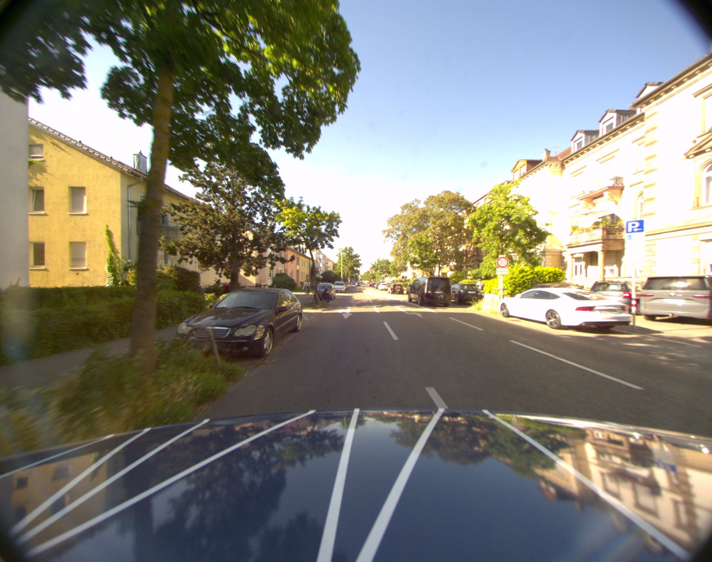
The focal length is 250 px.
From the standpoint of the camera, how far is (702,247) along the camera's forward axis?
13123 mm

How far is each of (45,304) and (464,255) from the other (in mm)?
40831

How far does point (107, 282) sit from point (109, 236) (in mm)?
2659

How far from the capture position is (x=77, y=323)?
230 inches

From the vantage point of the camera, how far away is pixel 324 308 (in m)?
15.6

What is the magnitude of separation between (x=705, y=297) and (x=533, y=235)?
5.85m

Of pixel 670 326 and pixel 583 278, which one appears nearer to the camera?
pixel 670 326

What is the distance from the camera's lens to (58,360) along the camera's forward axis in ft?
16.8

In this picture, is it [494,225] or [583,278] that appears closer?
[494,225]

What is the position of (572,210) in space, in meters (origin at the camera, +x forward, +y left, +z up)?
(22.69, -19.53, 6.66)

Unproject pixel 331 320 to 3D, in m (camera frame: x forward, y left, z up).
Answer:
(11.11, 1.15, -1.63)

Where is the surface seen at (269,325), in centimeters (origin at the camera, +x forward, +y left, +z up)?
(553, 194, -93)

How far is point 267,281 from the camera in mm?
34450

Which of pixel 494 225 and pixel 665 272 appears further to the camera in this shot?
pixel 665 272

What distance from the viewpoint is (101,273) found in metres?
14.3

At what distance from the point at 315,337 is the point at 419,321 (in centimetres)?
489

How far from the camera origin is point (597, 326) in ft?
24.9

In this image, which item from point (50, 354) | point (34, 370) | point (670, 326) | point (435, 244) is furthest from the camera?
point (435, 244)

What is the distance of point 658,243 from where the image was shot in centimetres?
1496

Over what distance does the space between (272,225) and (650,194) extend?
85.3 ft

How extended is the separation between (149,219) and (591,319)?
36.0 feet

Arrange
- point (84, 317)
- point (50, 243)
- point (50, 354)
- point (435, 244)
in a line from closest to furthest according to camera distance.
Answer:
1. point (50, 354)
2. point (84, 317)
3. point (50, 243)
4. point (435, 244)

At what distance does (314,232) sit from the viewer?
1479 cm
